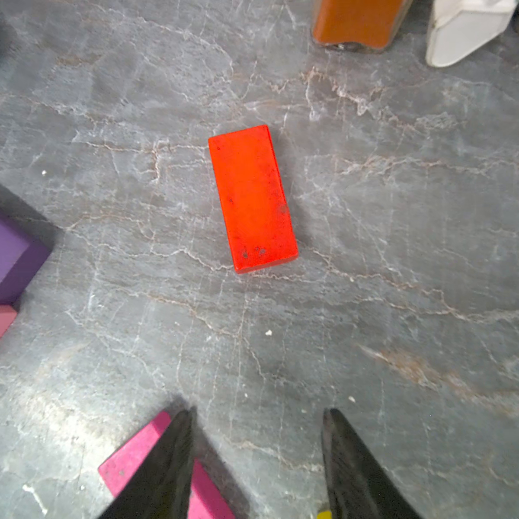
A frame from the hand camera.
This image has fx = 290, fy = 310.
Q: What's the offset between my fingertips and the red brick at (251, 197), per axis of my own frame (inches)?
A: 0.2 left, 2.0 up, 2.6 forward
